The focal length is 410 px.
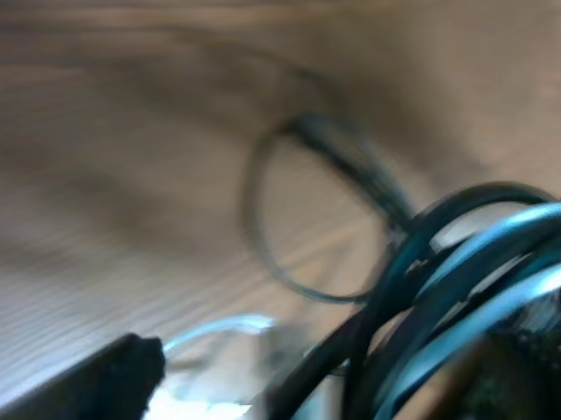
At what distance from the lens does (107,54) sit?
25.2 cm

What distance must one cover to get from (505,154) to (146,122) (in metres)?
0.449

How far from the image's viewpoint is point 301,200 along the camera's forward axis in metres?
0.319

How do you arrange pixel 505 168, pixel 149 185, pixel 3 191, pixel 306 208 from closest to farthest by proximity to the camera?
pixel 3 191 → pixel 149 185 → pixel 306 208 → pixel 505 168

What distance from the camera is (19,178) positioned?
0.224 m

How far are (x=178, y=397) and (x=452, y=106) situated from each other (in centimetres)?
39.5

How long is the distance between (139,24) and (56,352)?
199 mm

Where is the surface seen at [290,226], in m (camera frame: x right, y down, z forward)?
(0.008, 0.013, 0.311)

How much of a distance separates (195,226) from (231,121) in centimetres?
8.0

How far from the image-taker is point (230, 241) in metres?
0.283

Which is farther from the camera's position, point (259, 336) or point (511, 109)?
point (511, 109)

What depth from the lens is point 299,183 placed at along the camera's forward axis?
1.046ft

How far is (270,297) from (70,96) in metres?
0.179

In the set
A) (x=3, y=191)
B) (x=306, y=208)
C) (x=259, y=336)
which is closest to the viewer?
(x=3, y=191)

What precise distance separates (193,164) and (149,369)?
197 millimetres

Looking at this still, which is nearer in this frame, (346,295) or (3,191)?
(3,191)

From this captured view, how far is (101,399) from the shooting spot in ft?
0.239

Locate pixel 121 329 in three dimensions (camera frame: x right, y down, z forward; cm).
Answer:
(-9.1, 6.9, 24.3)

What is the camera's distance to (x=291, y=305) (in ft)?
1.002

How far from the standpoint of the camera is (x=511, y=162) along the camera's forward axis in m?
0.507

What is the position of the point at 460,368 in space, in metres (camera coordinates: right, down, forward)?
(0.189, 0.167, 0.406)

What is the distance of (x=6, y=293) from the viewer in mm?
217

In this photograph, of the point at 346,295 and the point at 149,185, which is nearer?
the point at 149,185
